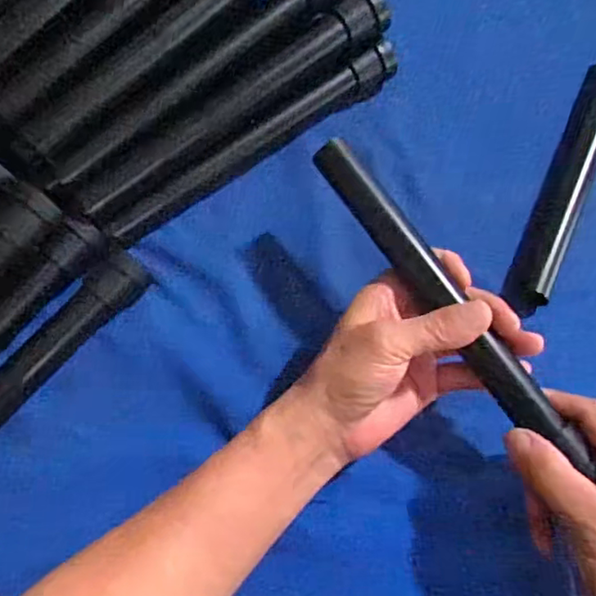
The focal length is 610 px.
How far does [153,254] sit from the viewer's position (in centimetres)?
40.8

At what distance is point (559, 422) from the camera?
1.099 ft

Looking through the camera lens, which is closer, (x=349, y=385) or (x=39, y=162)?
(x=349, y=385)

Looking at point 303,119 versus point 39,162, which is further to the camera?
point 303,119

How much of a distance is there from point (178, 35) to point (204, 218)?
0.391 feet

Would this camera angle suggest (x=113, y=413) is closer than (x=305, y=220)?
Yes

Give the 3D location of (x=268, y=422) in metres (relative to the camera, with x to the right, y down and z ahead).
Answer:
(-0.017, 0.072, 0.347)

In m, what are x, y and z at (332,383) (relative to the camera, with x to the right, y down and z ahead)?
(0.020, 0.048, 0.340)

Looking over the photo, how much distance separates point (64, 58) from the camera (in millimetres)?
399

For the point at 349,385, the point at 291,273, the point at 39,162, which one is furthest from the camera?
the point at 291,273

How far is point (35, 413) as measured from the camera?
0.382 m

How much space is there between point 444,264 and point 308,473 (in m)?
0.148

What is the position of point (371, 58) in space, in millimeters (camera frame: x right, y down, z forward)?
(53, -172, 444)

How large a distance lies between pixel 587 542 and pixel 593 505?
20 mm

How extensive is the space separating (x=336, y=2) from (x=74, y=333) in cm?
28.2

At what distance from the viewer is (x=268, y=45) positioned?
1.371 ft

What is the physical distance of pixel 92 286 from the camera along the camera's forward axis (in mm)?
394

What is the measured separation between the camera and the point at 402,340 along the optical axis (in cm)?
33.0

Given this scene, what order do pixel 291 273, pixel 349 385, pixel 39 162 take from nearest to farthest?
pixel 349 385, pixel 39 162, pixel 291 273

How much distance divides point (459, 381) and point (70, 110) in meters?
0.299

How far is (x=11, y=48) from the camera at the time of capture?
15.48 inches

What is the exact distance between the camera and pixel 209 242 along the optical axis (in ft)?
1.386

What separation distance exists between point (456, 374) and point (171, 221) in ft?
0.699
